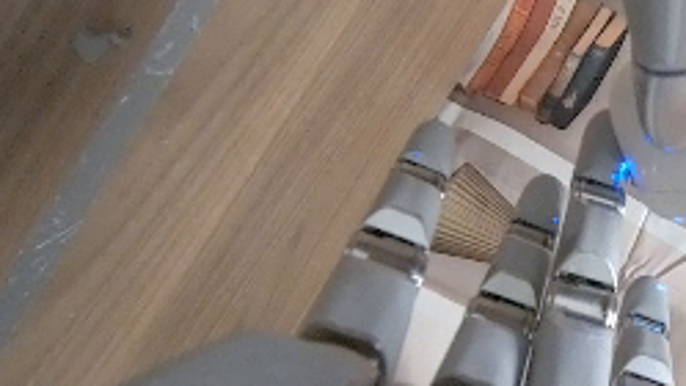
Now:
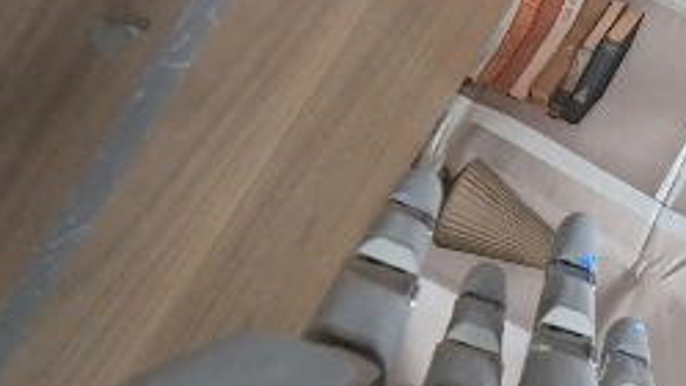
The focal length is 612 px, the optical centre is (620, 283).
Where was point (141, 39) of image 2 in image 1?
[125, 48]
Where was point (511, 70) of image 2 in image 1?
[500, 76]
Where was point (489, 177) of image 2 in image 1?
[478, 182]
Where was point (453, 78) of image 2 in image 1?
[443, 84]
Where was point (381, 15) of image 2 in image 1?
[367, 23]
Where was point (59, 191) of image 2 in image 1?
[45, 194]
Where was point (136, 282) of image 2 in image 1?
[124, 283]
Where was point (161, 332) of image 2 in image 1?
[150, 333]
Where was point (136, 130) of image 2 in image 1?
[121, 135]
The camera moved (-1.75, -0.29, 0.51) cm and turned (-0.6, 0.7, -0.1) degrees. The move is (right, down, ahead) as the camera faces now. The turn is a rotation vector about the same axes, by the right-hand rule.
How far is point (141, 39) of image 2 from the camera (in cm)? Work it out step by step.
Match in image 1: (125, 48)
Lens distortion: small, but non-square pixels can throw off triangulation
Estimated depth ~ 25.9 cm
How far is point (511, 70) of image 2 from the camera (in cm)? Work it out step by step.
Match in image 1: (500, 76)
Lens distortion: small, but non-square pixels can throw off triangulation
Estimated depth ~ 54.6 cm
